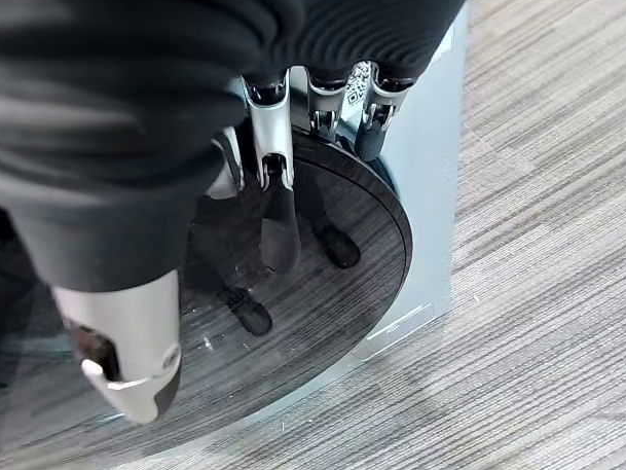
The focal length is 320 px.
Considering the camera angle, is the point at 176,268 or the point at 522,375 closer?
the point at 176,268

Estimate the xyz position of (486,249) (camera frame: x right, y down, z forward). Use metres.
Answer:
(0.305, 0.026, 0.595)

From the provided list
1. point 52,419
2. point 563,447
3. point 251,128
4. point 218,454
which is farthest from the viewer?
point 218,454

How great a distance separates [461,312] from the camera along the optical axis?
0.561 metres

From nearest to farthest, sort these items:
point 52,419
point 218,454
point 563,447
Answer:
point 52,419 < point 563,447 < point 218,454

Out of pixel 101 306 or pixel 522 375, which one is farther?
pixel 522 375

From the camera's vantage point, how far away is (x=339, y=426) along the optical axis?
1.796 ft

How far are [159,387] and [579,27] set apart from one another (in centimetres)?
102.8

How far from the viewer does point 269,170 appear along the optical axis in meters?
0.134

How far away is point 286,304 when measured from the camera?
247 mm

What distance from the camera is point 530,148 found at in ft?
2.148

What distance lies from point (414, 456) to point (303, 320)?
1.244ft

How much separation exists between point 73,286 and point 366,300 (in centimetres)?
24.9

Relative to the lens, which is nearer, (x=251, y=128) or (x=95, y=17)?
(x=95, y=17)

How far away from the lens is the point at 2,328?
6.58 inches

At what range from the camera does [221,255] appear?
0.601 ft

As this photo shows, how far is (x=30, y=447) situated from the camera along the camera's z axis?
0.267 meters

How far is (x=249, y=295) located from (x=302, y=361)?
153mm

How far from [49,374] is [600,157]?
818mm

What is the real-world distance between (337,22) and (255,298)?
0.189 m

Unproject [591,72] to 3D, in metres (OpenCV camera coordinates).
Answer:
(0.550, -0.321, 0.685)

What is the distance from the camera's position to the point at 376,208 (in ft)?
0.702

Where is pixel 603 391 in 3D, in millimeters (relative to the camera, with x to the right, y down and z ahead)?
(394, 212, 452)
